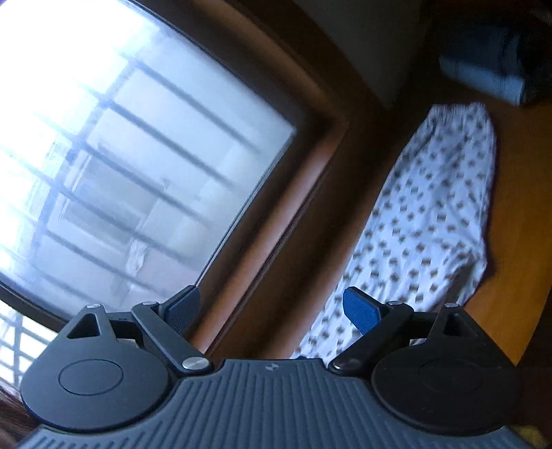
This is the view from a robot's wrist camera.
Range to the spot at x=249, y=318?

45.2 centimetres

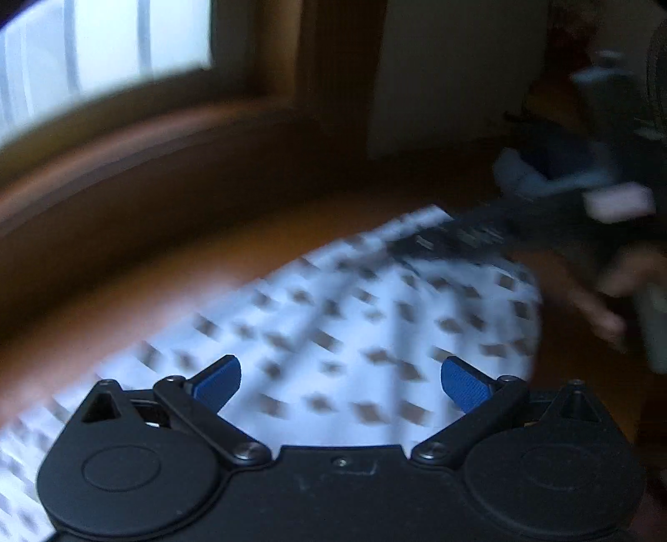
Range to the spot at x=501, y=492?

3.9 centimetres

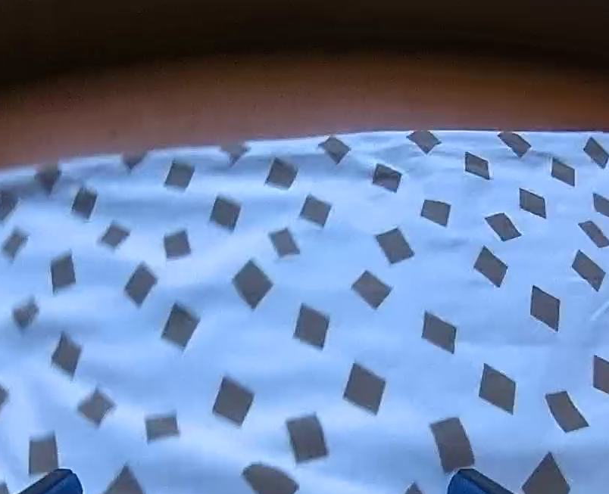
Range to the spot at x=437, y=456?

15.2 centimetres

